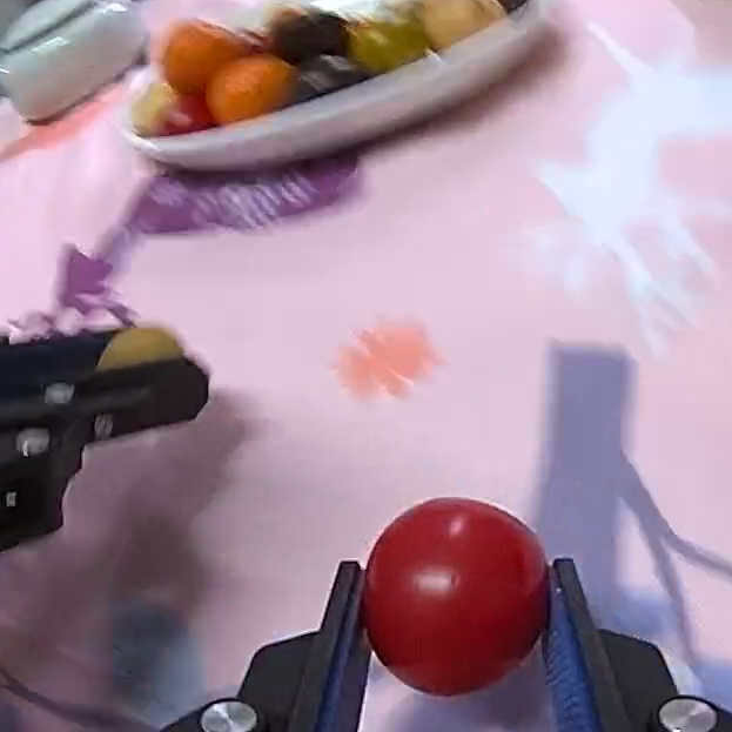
**Question:** To have a horizontal scan of the image reach the white jar only after the red round fruit at pixel (454, 605), should it begin at the right or left edge? Return JSON.
**Answer:** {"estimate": "right"}

**Question:** If this photo were rotated a quarter turn clockwise, which part would the white jar end up in, top or bottom? Return JSON.
**Answer:** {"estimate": "top"}

**Question:** Suppose the white jar and the red round fruit at pixel (454, 605) traded spots. Would the white jar then be nearer the camera than the red round fruit at pixel (454, 605)? Return JSON.
**Answer:** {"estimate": "yes"}

**Question:** Which would a tape measure from the camera show a smaller reading for, the red round fruit at pixel (454, 605) or the white jar? Return JSON.
**Answer:** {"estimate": "the red round fruit"}

